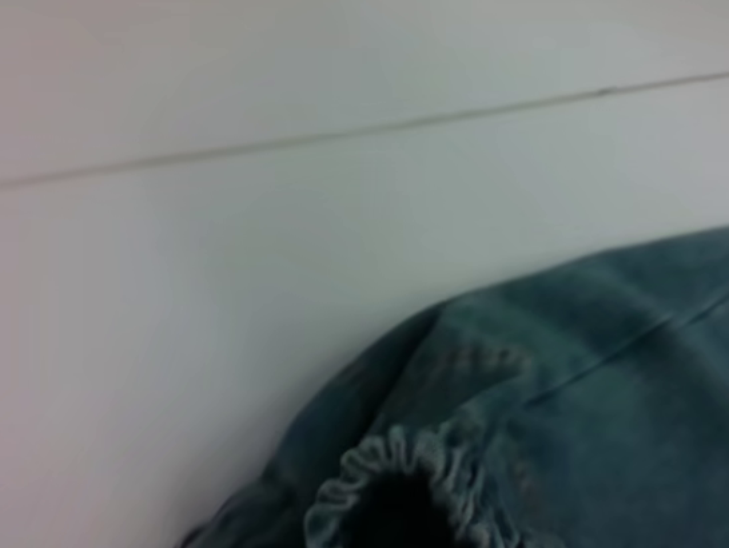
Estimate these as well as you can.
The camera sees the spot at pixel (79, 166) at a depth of 341 millimetres.
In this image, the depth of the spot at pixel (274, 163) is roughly 375 millimetres.
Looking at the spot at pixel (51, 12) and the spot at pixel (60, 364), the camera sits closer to the spot at pixel (60, 364).
